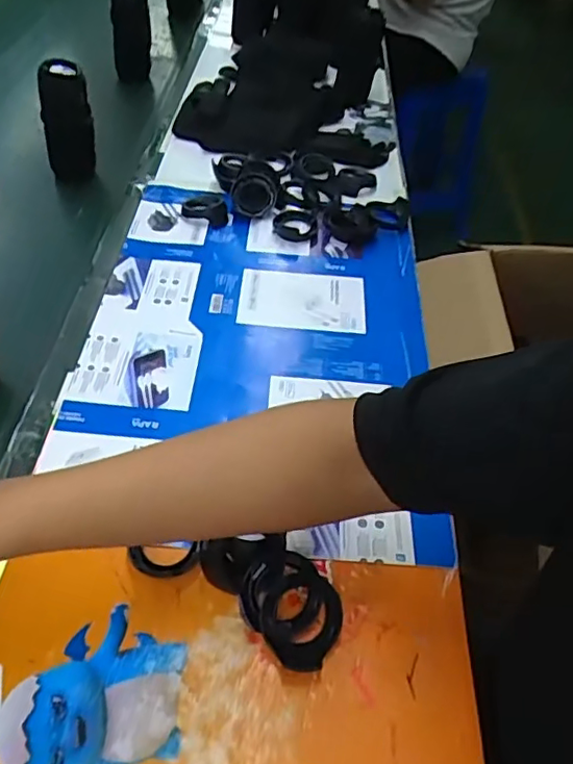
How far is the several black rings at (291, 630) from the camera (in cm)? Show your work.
Opposite edges: (255, 562), (329, 652)
Physical span ≈ 8.9 cm
Span in pixels = √((329 − 255)² + (652 − 562)²) = 117 px
Focal length ≈ 610 px
Distance from the camera = focal length × physical span / span in pixels = 610 × 8.9 / 117 = 46.4 cm
